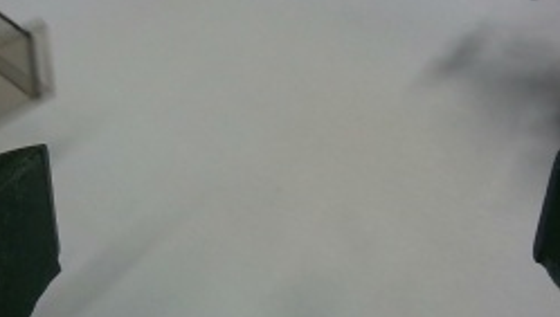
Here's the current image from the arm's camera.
Q: The surface at (381, 138): less than 12cm from camera? Yes or no?
A: no
Q: What's the spatial distance between the surface at (297, 124) and the surface at (414, 250)? (in cm) Digits only.
A: 9.6
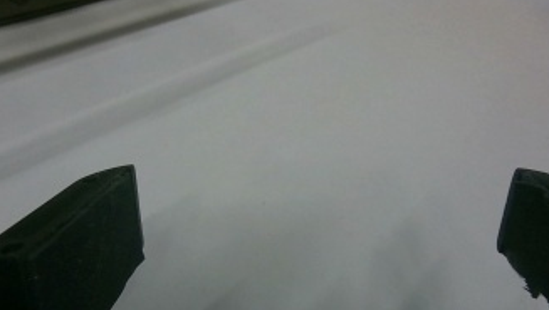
Q: The surface at (9, 101): less than 30cm from camera? Yes or no?
A: yes
Q: What's the spatial distance between the surface at (190, 218) and the surface at (381, 282)? (in cm) Digits only.
A: 7.4
